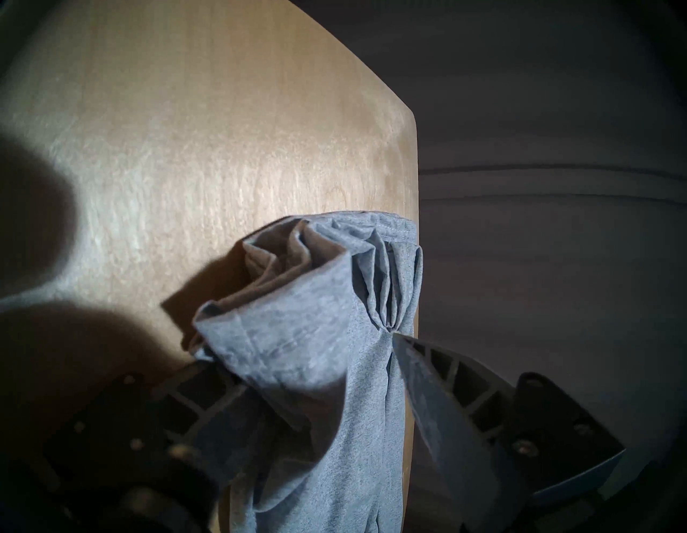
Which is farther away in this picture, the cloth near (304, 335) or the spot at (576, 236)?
The spot at (576, 236) is further.

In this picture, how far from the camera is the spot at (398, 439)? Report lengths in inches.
I'd say 9.5 inches.

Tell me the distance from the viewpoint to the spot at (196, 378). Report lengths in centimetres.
It's roughly 7.0 centimetres from the lens.

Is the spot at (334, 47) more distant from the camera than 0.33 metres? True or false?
False

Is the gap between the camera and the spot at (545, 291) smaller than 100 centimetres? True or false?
True

